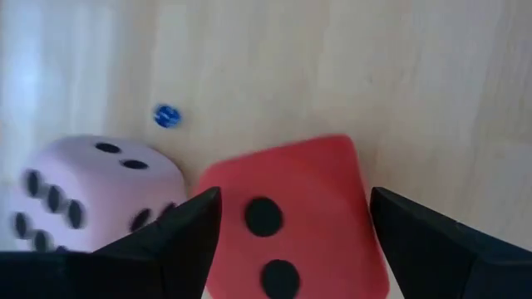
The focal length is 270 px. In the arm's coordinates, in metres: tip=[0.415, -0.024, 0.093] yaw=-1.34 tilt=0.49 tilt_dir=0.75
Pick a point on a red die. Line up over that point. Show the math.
Red die: at (286, 217)
Going straight down, the gripper lands at: (293, 198)
Offset right in the image ≈ -0.003 m
Offset up in the image ≈ -0.008 m
Image right, in the arm's axes = (cos(yaw), sin(yaw)) = (cos(-1.34), sin(-1.34)) = (0.229, -0.973)
Image up, in the arm's axes = (-sin(yaw), cos(yaw)) = (0.973, 0.229)
Move = offset right × image right + offset up × image up = -0.003 × (0.229, -0.973) + (-0.008) × (0.973, 0.229) = (-0.008, 0.001) m
Goal = tip + move = (0.415, -0.024) + (-0.008, 0.001) = (0.407, -0.023) m
Length of the move = √((-0.008)² + 0.001²) = 0.008 m
Lined up before moving (within 0.02 m)? 0.008 < 0.02, so yes
